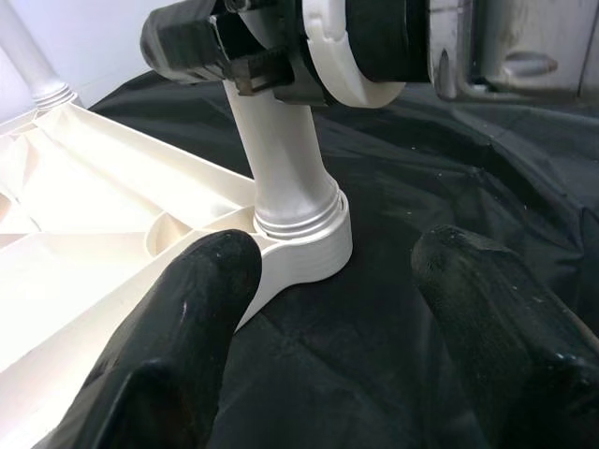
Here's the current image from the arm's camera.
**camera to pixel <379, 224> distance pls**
approx. 24.3cm

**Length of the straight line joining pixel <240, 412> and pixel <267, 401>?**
approx. 1.3cm

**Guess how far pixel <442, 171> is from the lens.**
approx. 27.7cm

